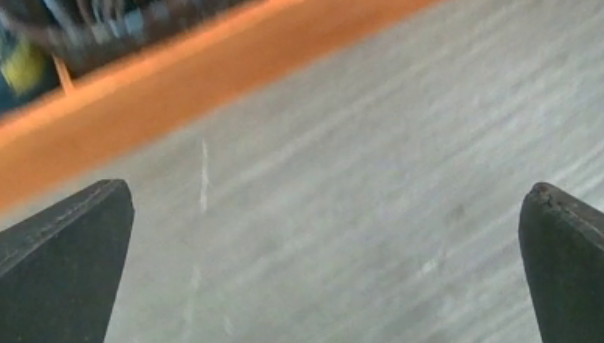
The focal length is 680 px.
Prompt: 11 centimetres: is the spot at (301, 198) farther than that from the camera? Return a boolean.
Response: true

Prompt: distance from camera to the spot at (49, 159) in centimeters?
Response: I'd estimate 27.0 centimetres.

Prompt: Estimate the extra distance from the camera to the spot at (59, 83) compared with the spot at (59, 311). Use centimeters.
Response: Something like 14.2 centimetres.

